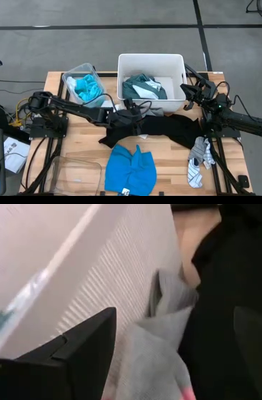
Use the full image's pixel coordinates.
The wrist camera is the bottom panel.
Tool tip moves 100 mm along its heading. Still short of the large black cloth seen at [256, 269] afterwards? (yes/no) yes
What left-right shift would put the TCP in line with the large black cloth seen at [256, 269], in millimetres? right 113 mm
